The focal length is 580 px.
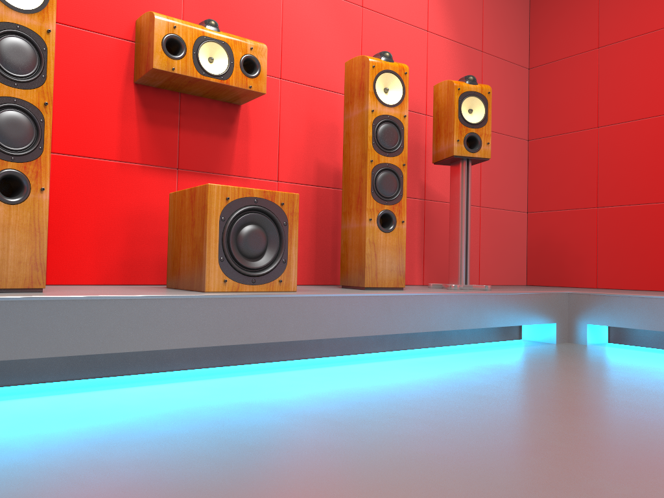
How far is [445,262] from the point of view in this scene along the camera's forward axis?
346cm

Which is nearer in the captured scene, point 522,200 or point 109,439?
point 109,439

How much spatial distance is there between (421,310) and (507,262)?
70.8 inches

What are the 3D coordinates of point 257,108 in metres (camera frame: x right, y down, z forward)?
(-0.35, -0.66, 2.71)

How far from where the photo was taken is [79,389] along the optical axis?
1.54 metres

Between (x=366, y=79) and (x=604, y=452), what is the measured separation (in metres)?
1.81

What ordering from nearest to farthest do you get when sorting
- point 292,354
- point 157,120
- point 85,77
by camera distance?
point 292,354 < point 85,77 < point 157,120

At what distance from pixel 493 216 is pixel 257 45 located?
6.52 feet

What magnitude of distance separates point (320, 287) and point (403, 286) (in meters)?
0.38

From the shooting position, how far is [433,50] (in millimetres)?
3423

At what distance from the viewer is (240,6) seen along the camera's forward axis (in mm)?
2662

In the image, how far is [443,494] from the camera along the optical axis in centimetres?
87

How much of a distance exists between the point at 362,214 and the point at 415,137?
3.48ft

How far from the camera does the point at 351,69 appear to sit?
8.52ft

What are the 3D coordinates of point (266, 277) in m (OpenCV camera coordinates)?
(-0.23, 0.10, 2.02)

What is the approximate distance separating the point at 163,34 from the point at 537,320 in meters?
2.03

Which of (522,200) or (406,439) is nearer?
(406,439)

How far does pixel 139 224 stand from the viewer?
237 centimetres

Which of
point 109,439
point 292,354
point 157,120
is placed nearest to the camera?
point 109,439

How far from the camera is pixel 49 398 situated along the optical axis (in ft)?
4.69

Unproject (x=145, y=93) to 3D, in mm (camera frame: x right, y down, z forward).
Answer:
(-775, -646, 2392)

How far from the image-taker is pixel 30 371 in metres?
1.59

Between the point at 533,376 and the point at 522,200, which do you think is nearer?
the point at 533,376
